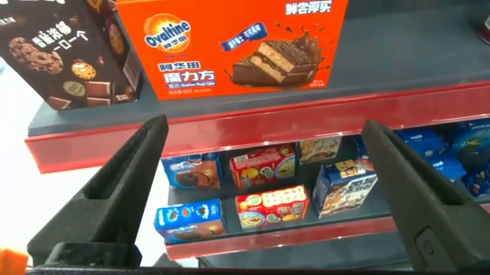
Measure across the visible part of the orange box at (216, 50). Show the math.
Actual size ≈ 18.0 cm
Edges: (135, 50), (334, 50)
Size in the image = 334 − 135 = 199 px
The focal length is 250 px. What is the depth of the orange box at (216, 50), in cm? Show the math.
Depth = focal length × actual size / size in the image = 250 × 18.0 / 199 = 22.6 cm
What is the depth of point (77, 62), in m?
0.228
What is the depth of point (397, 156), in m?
0.099
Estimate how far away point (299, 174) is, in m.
0.680
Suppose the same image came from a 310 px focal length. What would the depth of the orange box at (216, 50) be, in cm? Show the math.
Depth = focal length × actual size / size in the image = 310 × 18.0 / 199 = 28.0 cm
